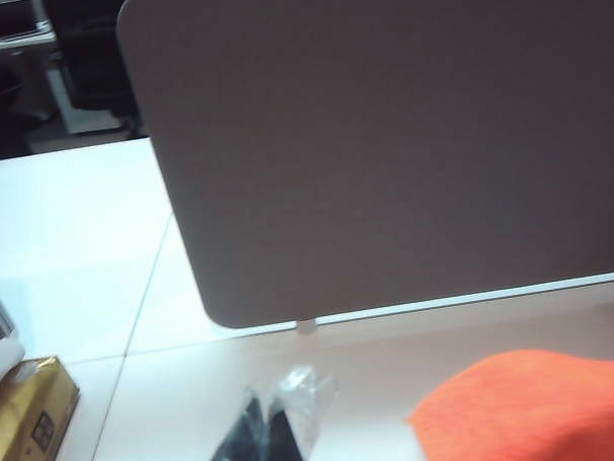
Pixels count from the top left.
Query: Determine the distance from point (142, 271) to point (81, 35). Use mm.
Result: 2422 mm
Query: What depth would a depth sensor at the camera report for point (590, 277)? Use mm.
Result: 518 mm
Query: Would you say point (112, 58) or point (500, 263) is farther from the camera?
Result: Point (112, 58)
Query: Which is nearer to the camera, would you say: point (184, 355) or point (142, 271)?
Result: Point (184, 355)
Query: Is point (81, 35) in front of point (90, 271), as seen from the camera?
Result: No
